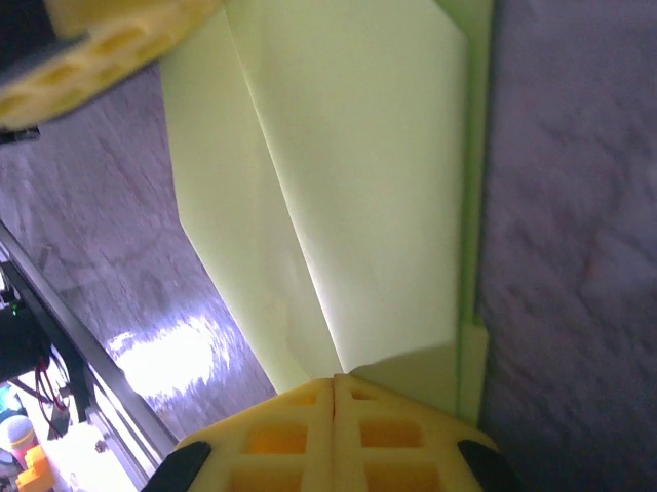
Tell me if the paper seen at (348, 174) is beyond 0.04 m from the camera. Yes or no?
Yes.
How far is the point at (224, 78) from where the picture was taken, in metres? Reply in plain English.
The distance from the camera to the point at (224, 78) is 0.094 m.
distance camera the point at (299, 213)
(in metres) Reply in plain English.
The estimated depth of the point at (299, 213) from the camera is 0.088 m.
distance from camera to the point at (557, 195), in metres? Reply in plain English.
As far as I can tell, the point at (557, 195) is 0.054 m from the camera.
Work out how far the point at (190, 457) is from the camera's viewpoint. (in metres) Reply in plain English.
From the viewpoint of this photo, the point at (190, 457) is 0.060 m away.
